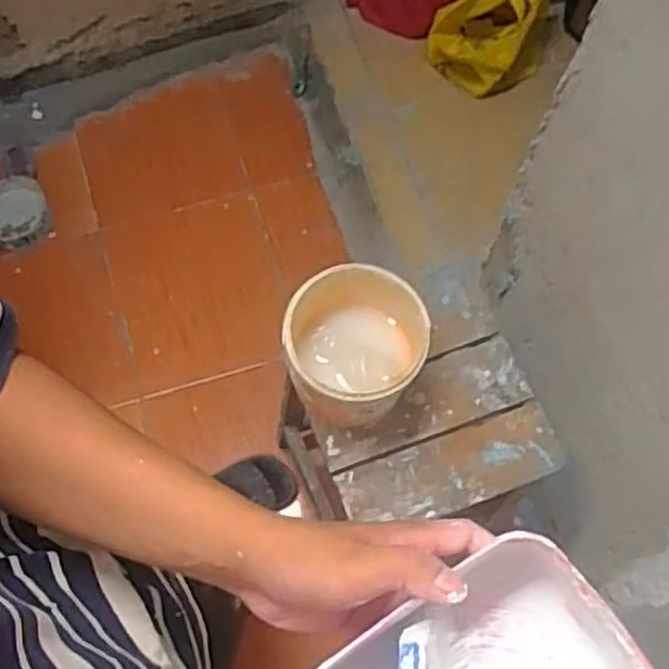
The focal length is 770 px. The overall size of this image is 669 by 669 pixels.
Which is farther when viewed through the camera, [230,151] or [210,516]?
[230,151]

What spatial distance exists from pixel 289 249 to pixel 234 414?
1.222ft

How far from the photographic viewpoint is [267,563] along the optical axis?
1.327 feet

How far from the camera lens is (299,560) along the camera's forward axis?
40.1cm

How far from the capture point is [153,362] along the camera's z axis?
1.592 metres

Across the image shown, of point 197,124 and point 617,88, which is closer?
point 617,88

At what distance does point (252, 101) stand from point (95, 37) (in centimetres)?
36.3

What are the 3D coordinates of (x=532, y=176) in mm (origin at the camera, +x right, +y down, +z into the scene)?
(285, -225, 1180)

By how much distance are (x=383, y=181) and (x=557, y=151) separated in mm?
675

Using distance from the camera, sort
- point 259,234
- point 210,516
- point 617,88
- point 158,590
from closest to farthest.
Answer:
point 210,516 → point 158,590 → point 617,88 → point 259,234

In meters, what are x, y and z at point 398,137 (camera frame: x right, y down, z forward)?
(0.133, -0.423, 1.753)

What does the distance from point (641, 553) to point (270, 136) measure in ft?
3.765

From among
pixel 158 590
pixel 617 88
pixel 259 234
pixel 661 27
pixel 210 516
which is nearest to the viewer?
pixel 210 516

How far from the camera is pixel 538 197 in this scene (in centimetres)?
118.9

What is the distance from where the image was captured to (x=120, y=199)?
66.39 inches

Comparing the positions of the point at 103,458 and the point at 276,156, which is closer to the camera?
the point at 103,458

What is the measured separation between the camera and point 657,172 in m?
0.899

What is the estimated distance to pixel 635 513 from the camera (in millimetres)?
1106

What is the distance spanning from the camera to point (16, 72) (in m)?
1.709

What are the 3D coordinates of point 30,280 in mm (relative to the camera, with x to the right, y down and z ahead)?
(-653, -113, 1642)

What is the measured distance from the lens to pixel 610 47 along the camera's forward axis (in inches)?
35.47

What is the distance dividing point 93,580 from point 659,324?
753 mm

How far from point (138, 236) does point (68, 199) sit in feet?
0.580
